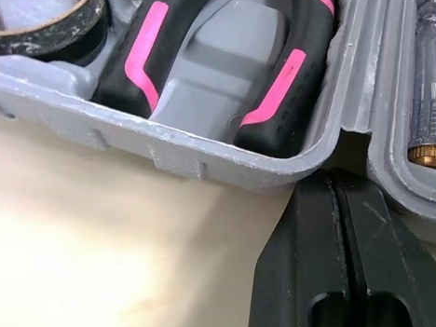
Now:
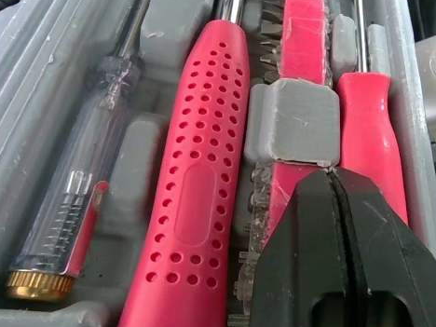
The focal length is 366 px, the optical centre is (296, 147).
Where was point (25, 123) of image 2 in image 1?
[402, 37]
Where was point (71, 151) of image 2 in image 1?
[429, 66]
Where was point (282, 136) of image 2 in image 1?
out of view
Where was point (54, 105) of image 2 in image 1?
[411, 30]
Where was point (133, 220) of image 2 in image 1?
out of view
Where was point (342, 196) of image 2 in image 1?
on the gripper
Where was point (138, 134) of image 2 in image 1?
out of view
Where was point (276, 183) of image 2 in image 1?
out of view
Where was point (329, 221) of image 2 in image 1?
on the gripper
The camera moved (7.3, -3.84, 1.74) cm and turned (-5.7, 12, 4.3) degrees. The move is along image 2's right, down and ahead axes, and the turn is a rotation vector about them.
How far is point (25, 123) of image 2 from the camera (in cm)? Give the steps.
In image 1: (402, 37)
Lens distortion: small
Corrected for the turn = (402, 37) rotated by (5.7, -12, -4.3) degrees = (315, -4)
Parallax in x = 315 − 25 = 290 px
Pixels from centre = 315 − 296 = 19 px
Depth = (focal length × move right − pixels from centre × move ahead) ÷ parallax = (366 × 7.3 − 19 × 1.74) ÷ 290 = (2671.8 − 33.06) ÷ 290 = 2638.74 ÷ 290 = 9.1 cm
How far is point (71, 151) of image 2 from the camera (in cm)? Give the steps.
In image 1: (429, 66)
Lens distortion: small
Corrected for the turn = (429, 66) rotated by (5.7, -12, -4.3) degrees = (342, 25)
Parallax in x = 342 − 71 = 271 px
Pixels from centre = 342 − 296 = 46 px
Depth = (focal length × move right − pixels from centre × move ahead) ÷ parallax = (366 × 7.3 − 46 × 1.74) ÷ 271 = (2671.8 − 80.04) ÷ 271 = 2591.76 ÷ 271 = 9.6 cm
